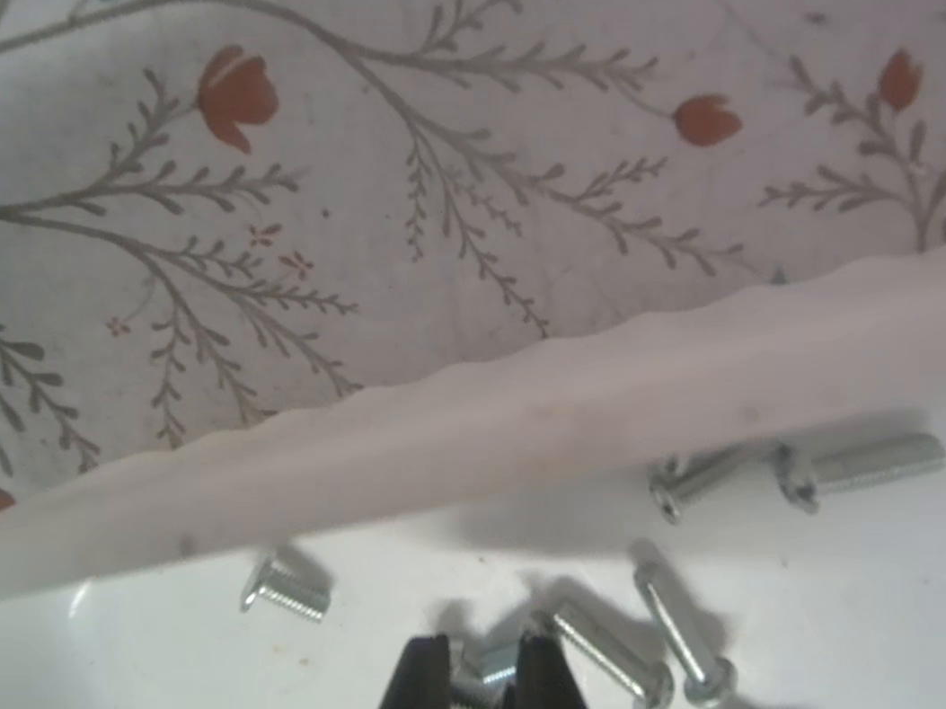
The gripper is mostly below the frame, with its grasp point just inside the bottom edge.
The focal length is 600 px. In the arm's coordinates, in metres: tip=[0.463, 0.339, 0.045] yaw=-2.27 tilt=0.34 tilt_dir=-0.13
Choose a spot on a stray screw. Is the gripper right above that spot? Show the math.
Stray screw: pixel (646, 681)
Where the gripper would land: (504, 597)
Offset right in the image ~ 0.027 m
Offset up in the image ~ -0.012 m
Image right, in the arm's axes = (cos(yaw), sin(yaw)) = (cos(-2.27), sin(-2.27)) = (-0.644, -0.765)
Image up, in the arm's axes = (-sin(yaw), cos(yaw)) = (0.765, -0.644)
Move = offset right * image right + offset up * image up = 0.027 * (-0.644, -0.765) + (-0.012) * (0.765, -0.644) = (-0.027, -0.013) m
Target = tip + move = (0.463, 0.339) + (-0.027, -0.013) = (0.436, 0.326) m
Length of the move = sqrt((-0.027)**2 + (-0.013)**2) = 0.030 m
Lined up (within 0.02 m)? 0.030 >= 0.02, so no
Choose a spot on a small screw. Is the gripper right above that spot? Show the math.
Small screw: pixel (275, 583)
Where the gripper would land: (504, 597)
Offset right in the image ~ -0.045 m
Offset up in the image ~ 0.000 m
Image right, in the arm's axes = (cos(yaw), sin(yaw)) = (cos(-2.27), sin(-2.27)) = (-0.644, -0.765)
Image up, in the arm's axes = (-sin(yaw), cos(yaw)) = (0.765, -0.644)
Move = offset right * image right + offset up * image up = -0.045 * (-0.644, -0.765) + 0.000 * (0.765, -0.644) = (0.029, 0.034) m
Target = tip + move = (0.463, 0.339) + (0.029, 0.034) = (0.492, 0.373) m
Length of the move = sqrt(0.029**2 + 0.034**2) = 0.045 m
Lined up (within 0.02 m)? 0.045 >= 0.02, so no
